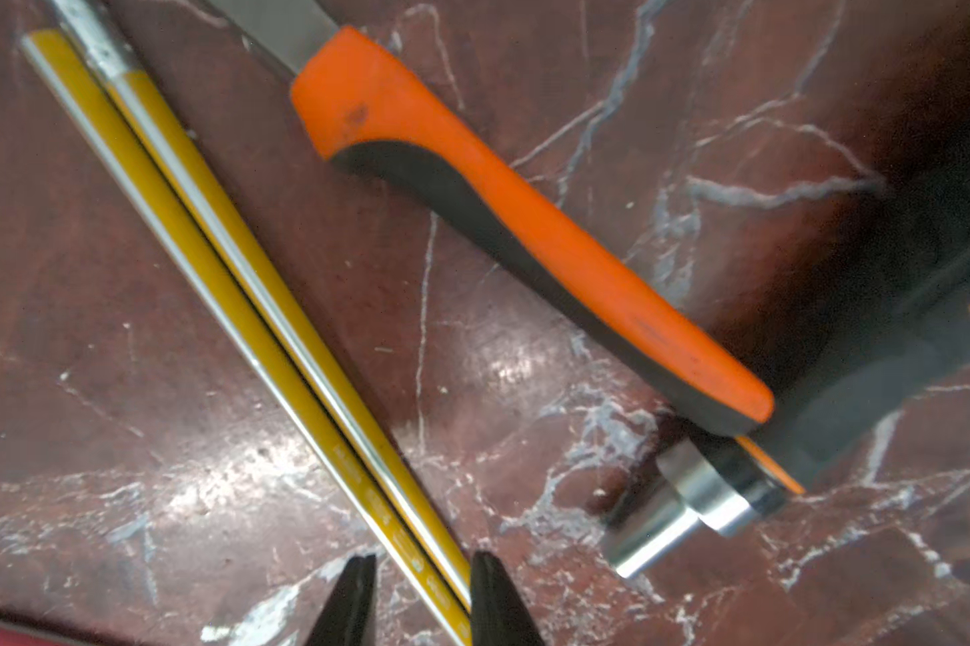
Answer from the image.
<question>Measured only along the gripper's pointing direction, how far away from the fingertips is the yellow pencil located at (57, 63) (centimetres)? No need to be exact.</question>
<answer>Estimated 3 cm.</answer>
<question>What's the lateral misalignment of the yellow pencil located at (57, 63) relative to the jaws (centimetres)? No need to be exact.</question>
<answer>Something like 7 cm left.</answer>
